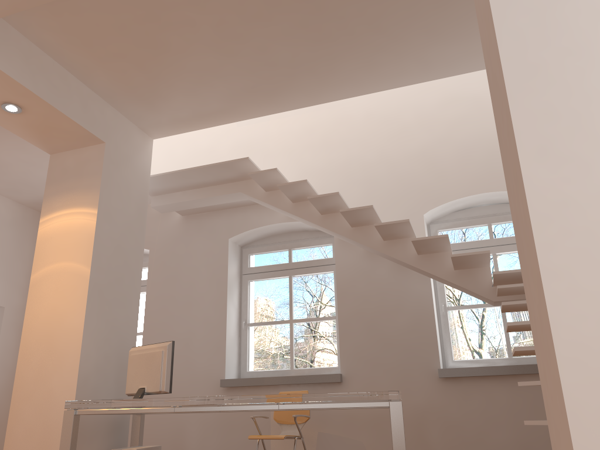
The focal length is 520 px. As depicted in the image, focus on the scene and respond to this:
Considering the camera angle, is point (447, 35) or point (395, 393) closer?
point (395, 393)

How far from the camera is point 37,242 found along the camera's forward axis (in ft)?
15.1

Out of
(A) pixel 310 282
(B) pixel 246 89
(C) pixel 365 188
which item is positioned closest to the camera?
(B) pixel 246 89

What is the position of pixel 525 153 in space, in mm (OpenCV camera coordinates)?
(600, -191, 1381)

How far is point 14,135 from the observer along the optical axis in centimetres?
535

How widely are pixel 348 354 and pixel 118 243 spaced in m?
2.51

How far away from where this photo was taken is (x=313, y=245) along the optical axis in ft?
20.3

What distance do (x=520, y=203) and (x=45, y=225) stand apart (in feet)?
14.1

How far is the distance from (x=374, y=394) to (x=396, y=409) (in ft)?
0.52

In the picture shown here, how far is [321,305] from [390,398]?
4.59 metres

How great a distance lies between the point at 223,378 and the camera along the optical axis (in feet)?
18.6

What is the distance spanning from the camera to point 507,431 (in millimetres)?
4636

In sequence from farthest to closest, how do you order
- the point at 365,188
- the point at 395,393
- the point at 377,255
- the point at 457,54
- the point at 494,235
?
the point at 494,235, the point at 365,188, the point at 377,255, the point at 457,54, the point at 395,393

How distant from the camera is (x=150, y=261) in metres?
6.49

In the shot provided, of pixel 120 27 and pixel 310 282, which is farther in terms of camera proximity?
pixel 310 282

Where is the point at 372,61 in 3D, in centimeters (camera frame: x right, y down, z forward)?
(61, -137, 436)

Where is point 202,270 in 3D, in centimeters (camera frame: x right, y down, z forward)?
(-116, 54, 620)

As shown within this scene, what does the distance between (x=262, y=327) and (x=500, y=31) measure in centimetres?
690

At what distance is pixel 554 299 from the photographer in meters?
1.25

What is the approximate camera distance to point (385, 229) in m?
4.58

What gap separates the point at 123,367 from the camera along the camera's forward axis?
4.56 metres

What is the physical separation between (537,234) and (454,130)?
4665mm

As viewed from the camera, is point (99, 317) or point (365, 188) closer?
point (99, 317)
